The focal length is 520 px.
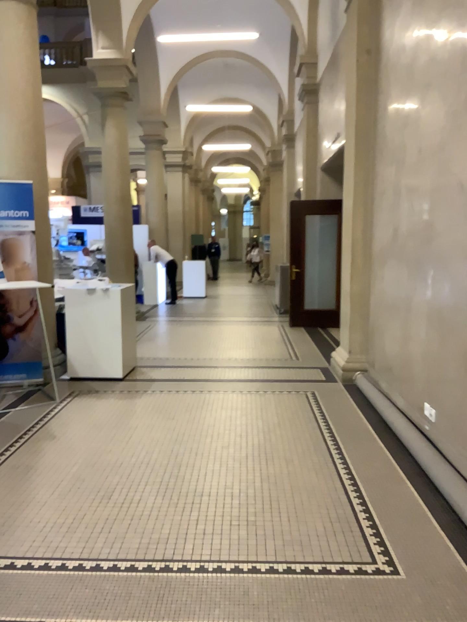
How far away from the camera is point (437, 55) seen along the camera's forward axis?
3.50 metres

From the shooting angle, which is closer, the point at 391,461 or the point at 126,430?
the point at 391,461

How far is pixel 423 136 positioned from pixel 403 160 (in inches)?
19.5

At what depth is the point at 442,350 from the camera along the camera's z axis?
3422mm

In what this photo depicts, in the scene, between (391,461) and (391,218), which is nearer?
(391,461)

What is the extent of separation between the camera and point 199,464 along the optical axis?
341 centimetres

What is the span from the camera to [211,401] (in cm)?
476

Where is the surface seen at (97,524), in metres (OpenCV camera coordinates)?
(-0.70, 1.14, 2.69)

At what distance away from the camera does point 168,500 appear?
2.94 metres

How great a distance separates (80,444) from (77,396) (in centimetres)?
126

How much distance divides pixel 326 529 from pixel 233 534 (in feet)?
1.55

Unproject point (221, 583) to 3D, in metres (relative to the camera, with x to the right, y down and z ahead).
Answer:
(-0.05, 1.20, 2.24)

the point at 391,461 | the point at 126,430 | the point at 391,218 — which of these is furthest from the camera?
the point at 391,218

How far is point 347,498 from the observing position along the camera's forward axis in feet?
9.74

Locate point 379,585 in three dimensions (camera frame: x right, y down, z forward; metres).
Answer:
(0.63, 1.21, 2.23)

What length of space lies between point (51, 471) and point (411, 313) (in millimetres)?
2849

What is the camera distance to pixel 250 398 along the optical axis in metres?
4.85

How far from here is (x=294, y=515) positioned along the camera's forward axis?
280 centimetres

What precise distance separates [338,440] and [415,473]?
2.23ft

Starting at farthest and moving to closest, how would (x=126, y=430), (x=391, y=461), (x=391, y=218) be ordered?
1. (x=391, y=218)
2. (x=126, y=430)
3. (x=391, y=461)

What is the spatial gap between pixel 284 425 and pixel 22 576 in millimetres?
2303

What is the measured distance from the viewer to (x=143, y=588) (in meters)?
2.21
